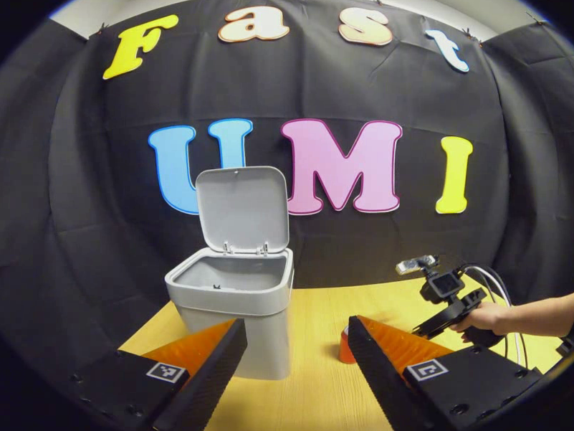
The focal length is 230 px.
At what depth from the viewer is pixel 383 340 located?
0.10 m

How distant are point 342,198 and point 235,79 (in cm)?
52.8

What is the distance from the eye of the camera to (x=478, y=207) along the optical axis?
64.0 cm

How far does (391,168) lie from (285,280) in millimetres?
512

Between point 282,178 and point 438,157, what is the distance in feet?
1.77

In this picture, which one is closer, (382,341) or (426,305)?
(382,341)

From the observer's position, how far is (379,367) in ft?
0.26

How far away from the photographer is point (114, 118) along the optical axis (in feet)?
1.84

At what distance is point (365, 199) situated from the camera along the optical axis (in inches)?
26.23

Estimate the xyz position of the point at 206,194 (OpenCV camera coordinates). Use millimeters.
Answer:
(-167, -48, 454)

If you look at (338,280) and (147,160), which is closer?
(147,160)

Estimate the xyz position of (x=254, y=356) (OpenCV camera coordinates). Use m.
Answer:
(-0.063, 0.295, 0.344)

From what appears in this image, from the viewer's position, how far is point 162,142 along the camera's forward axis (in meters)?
0.60

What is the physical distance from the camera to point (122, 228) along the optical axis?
26.88 inches

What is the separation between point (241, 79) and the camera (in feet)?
1.85

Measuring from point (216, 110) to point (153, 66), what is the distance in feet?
1.13

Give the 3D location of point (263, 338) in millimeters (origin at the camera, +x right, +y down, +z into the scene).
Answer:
(-41, 228, 323)

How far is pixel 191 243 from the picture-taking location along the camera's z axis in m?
0.70

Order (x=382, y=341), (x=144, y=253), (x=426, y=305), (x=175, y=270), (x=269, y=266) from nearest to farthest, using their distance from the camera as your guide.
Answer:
(x=382, y=341) < (x=175, y=270) < (x=269, y=266) < (x=426, y=305) < (x=144, y=253)

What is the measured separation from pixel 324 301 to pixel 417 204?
0.48m

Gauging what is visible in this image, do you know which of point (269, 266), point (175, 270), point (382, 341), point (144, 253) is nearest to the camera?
point (382, 341)

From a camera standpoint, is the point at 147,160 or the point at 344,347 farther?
the point at 147,160

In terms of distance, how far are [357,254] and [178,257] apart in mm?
616
